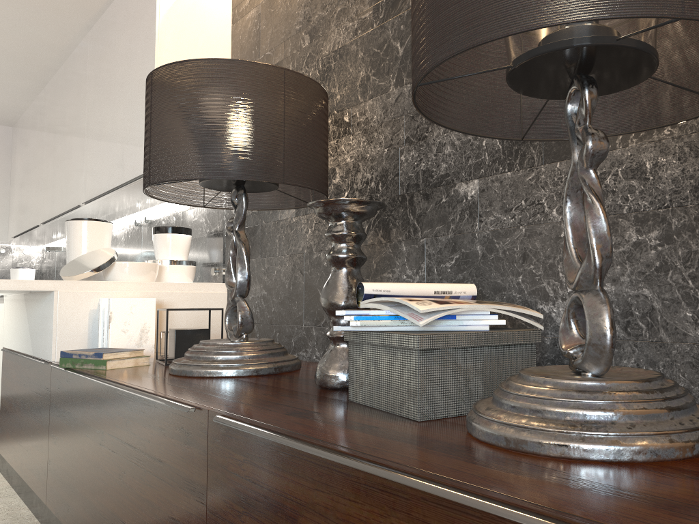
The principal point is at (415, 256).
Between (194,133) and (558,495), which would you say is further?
(194,133)

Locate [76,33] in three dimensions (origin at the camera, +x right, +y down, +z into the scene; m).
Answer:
(-1.99, -1.31, 3.53)

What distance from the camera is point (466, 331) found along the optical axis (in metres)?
1.22

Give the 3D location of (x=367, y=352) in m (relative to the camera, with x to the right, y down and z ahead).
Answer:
(-0.10, 0.20, 1.27)

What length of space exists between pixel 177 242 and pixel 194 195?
72 centimetres

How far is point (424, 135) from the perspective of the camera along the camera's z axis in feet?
6.01

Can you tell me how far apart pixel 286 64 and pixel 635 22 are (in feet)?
5.96

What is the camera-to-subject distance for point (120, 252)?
3944 millimetres

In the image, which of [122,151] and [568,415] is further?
[122,151]

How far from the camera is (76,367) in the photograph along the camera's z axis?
2.07 m

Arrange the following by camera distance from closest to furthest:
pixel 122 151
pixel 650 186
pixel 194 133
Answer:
pixel 650 186 < pixel 194 133 < pixel 122 151

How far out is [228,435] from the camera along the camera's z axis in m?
1.16

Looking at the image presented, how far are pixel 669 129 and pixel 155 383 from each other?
1.44 metres

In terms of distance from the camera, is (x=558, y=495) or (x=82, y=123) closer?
(x=558, y=495)

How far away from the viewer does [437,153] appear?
5.85 feet

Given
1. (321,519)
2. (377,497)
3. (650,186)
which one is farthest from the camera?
(650,186)

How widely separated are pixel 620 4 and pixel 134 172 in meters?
2.54

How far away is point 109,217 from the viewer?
391 centimetres

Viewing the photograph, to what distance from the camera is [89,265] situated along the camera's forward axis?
2511 millimetres

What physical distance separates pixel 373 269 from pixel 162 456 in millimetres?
849

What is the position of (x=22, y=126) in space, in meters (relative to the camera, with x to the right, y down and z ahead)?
(-3.30, -1.09, 5.03)

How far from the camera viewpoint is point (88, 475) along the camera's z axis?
6.10ft

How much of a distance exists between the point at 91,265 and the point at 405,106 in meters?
1.54
